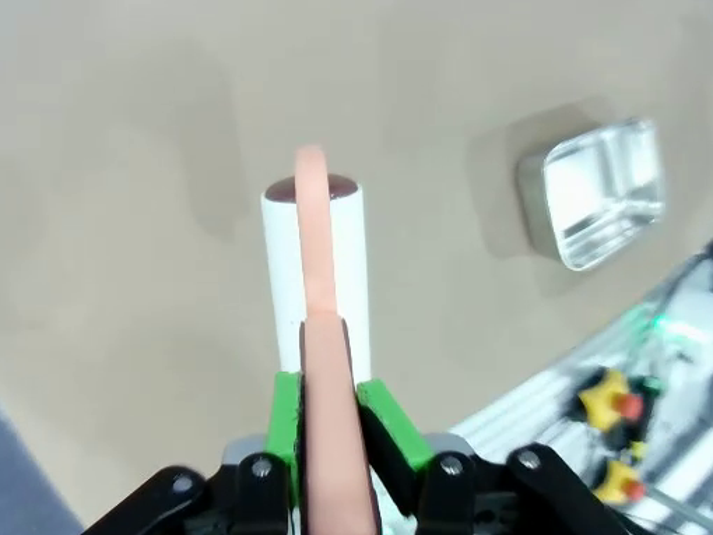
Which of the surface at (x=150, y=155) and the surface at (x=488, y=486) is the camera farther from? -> The surface at (x=150, y=155)
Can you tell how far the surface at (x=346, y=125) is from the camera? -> 42.2 centimetres
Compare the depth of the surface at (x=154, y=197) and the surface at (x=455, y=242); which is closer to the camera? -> The surface at (x=154, y=197)
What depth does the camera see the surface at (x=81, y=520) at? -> 38.2 centimetres
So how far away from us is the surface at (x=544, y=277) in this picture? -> 53.3 centimetres
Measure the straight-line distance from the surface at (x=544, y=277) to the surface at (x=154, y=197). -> 40.3 centimetres
